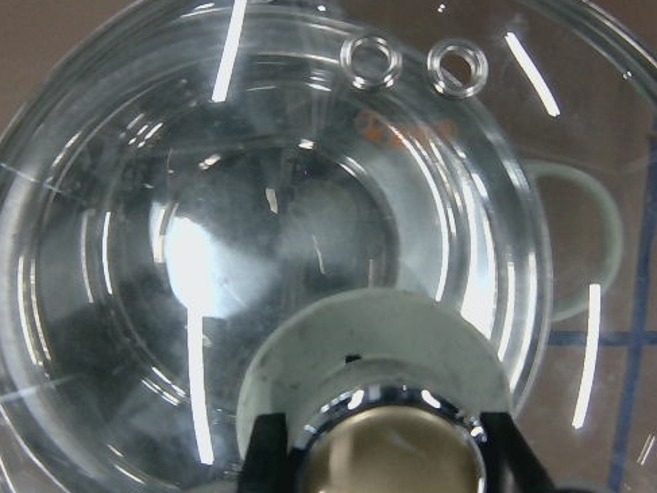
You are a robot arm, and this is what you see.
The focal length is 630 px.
pixel (47, 303) depth from viewpoint ... 20.5 cm
pixel (239, 70) range from camera ... 21.2 cm
additional distance pixel (637, 22) beyond pixel (194, 23) ... 17.9 cm
nearer the camera, pixel (66, 412) or pixel (198, 180) ... Pixel (66, 412)
pixel (265, 56) camera depth ... 20.9 cm
